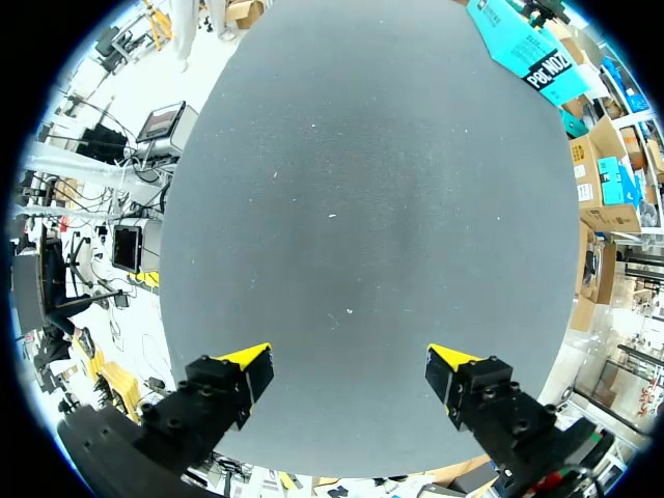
Estimate the real-world distance between the surface at <311, 291> and the surface at <495, 323>. Give it in inches. No need to be exact. 9 inches
What's the 3D distance the surface at <436, 148> to the surface at <463, 126>? Give it in inches. No need to be exact. 3 inches
distance from camera to the surface at <463, 126>? Give it in inches. No need to be exact. 8 inches
From the camera, how far is the surface at <311, 291>? Give it in inches. No need to be exact. 9 inches
Looking at this photo, what's the depth of the surface at <185, 226>? Give it in inches. No need to be exact. 8 inches
need distance the surface at <415, 109> to the surface at <458, 216>
Give it in inches. No need to be exact. 6 inches
